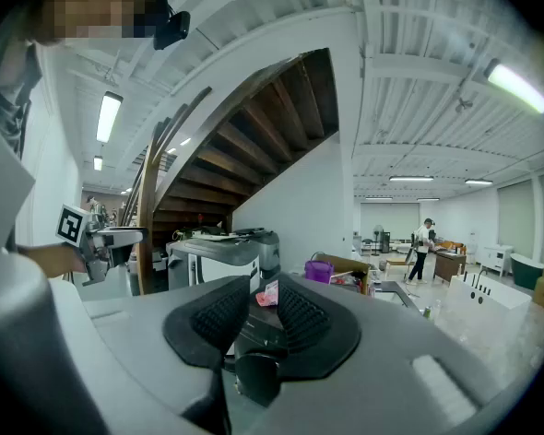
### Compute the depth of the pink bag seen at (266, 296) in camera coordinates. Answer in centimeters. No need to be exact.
The pink bag seen at (266, 296) sits about 61 centimeters away.

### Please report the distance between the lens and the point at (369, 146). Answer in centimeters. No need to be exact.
Estimated at 198 centimeters.

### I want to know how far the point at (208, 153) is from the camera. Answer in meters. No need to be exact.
1.09 meters from the camera.

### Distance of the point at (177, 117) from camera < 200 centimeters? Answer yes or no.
yes

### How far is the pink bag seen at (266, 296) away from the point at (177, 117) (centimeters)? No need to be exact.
169 centimeters

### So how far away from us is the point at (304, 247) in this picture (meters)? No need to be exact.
Estimated at 1.84 meters.

